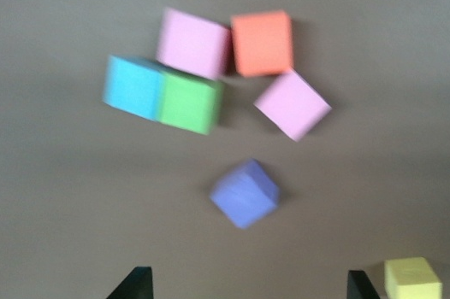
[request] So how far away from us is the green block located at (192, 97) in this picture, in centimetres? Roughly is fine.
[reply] Approximately 39 centimetres
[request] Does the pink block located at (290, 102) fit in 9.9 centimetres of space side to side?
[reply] Yes
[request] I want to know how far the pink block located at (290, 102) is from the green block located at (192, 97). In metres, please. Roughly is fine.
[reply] Approximately 0.12 metres
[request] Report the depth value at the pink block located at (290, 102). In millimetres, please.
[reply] Approximately 390 millimetres
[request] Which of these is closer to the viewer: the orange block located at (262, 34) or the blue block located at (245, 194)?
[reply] The orange block
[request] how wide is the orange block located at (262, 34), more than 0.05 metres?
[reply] Yes
